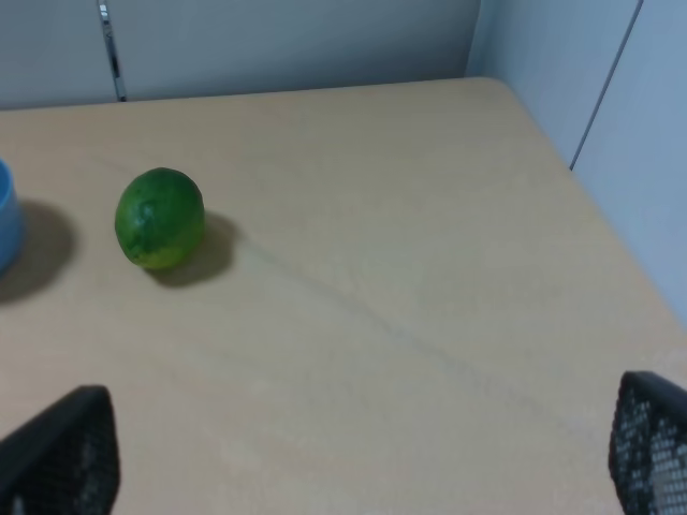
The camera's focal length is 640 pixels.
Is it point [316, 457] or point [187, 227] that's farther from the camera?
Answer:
point [187, 227]
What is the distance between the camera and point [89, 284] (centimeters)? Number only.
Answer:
47.4
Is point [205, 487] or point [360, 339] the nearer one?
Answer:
point [205, 487]
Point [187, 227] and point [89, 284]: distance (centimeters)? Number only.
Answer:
8.5
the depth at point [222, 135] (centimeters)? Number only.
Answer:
60.8
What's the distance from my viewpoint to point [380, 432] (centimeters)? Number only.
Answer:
39.6
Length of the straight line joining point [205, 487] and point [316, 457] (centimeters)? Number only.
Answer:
6.5
